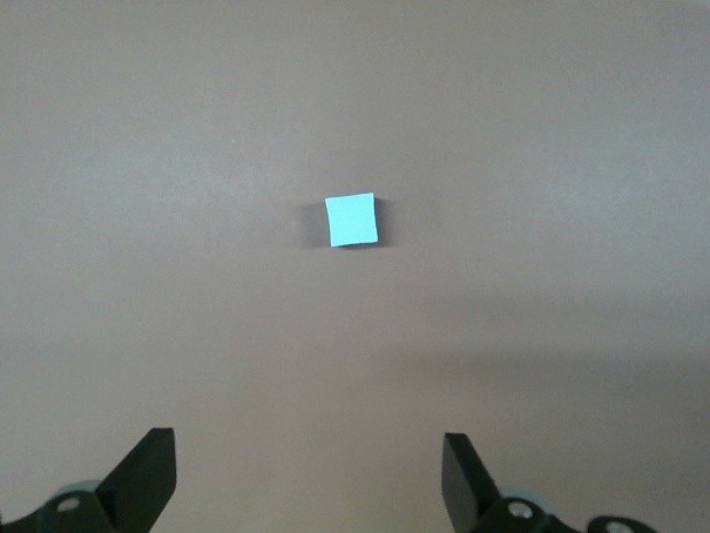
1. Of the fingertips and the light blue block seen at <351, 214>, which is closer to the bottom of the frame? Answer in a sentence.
The fingertips are closer to the bottom edge than the light blue block seen at <351, 214>.
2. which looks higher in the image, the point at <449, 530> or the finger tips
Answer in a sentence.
In the image, the finger tips appear higher than the point at <449, 530>.
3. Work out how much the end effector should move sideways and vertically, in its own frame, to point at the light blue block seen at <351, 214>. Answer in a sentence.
It's 2.6 cm to the right and 11.6 cm up.
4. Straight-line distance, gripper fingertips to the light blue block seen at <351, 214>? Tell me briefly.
Close to 42.8 cm.
